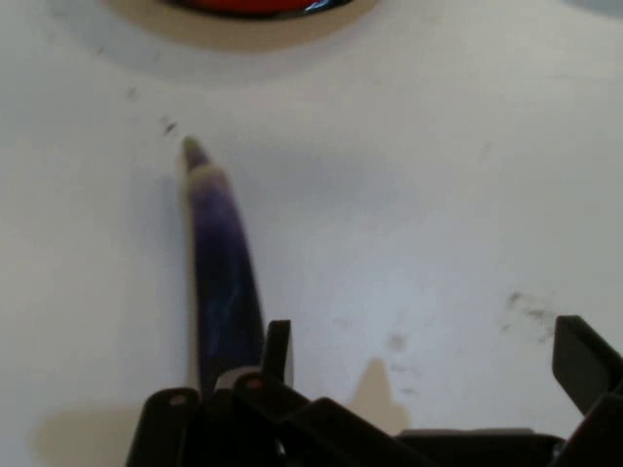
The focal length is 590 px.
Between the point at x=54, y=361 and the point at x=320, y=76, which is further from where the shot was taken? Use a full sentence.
Given the point at x=320, y=76 and the point at x=54, y=361, the farther one from the lens is the point at x=320, y=76.

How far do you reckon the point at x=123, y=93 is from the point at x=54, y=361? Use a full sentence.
The estimated distance from the point at x=54, y=361 to the point at x=123, y=93 is 153 mm.

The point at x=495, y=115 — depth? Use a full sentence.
The scene depth at the point at x=495, y=115 is 359 mm.

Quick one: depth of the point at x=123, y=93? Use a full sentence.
The point at x=123, y=93 appears at a camera distance of 343 mm.

